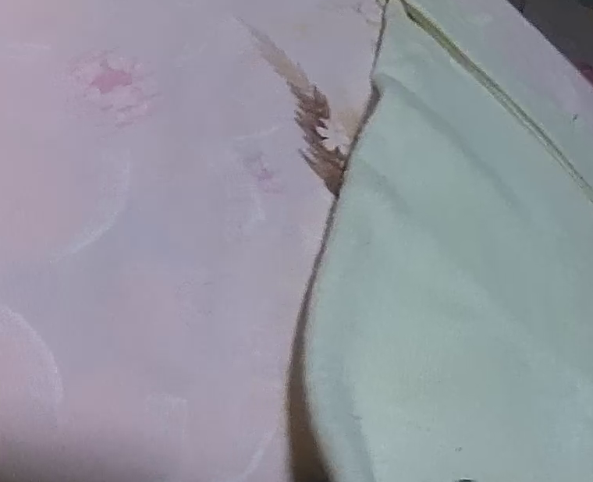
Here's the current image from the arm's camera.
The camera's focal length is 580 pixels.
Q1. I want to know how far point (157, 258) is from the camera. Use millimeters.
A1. I'd estimate 156 mm.

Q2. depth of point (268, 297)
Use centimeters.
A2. Depth: 17.1 cm.

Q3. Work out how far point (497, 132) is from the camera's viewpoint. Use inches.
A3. Roughly 14.1 in from the viewpoint.

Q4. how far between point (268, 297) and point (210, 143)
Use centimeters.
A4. Around 5.9 cm.

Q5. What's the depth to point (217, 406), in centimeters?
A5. Roughly 14.2 cm from the viewpoint.

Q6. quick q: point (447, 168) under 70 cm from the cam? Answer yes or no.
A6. Yes.

